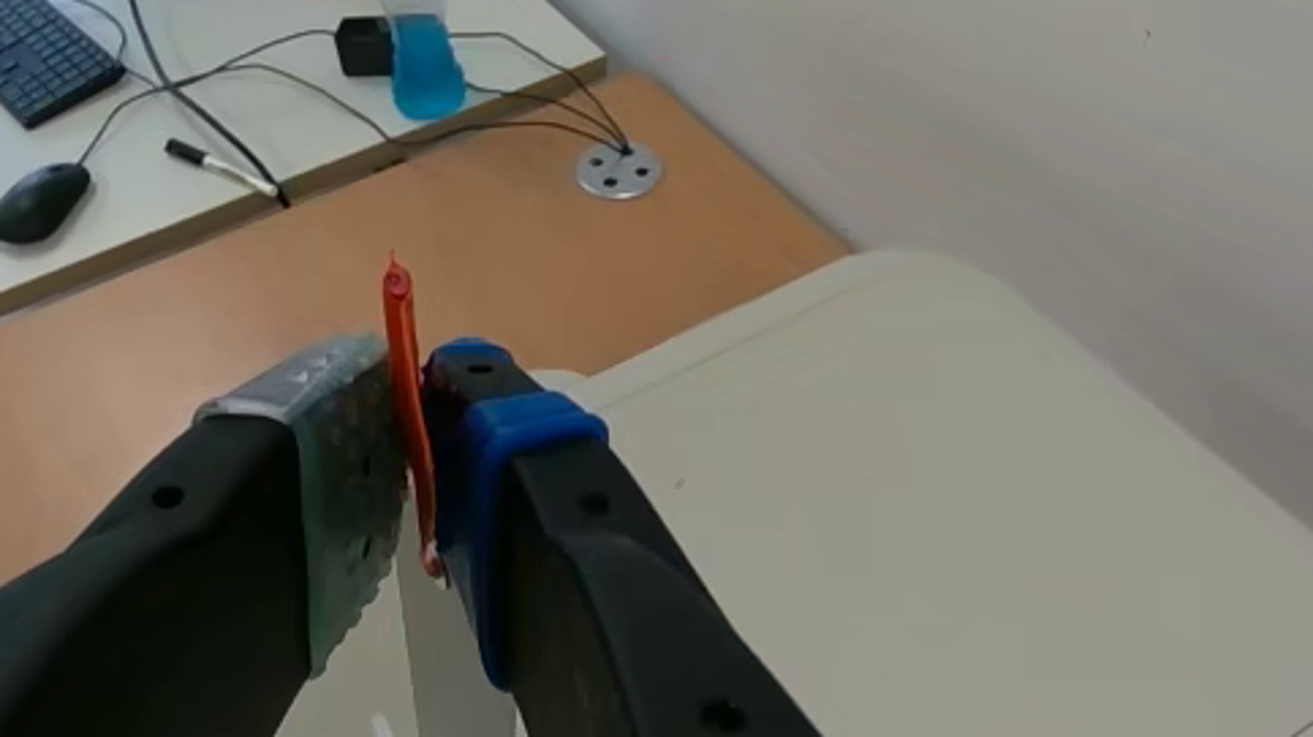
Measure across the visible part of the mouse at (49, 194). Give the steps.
True size: about 9.7 cm
Endpoints: (3, 241), (80, 164)
Apparent size = sqrt((80 - 3)^2 + (241 - 164)^2) = 109 px
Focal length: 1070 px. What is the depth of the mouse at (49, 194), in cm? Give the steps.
Depth = focal length * true size / apparent size = 1070 * 9.7 / 109 = 95.2 cm
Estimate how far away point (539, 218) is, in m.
0.905
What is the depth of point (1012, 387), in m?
0.482
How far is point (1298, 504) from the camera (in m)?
0.588
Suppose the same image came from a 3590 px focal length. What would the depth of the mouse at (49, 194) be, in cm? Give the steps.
Depth = focal length * true size / apparent size = 3590 * 9.7 / 109 = 319.5 cm
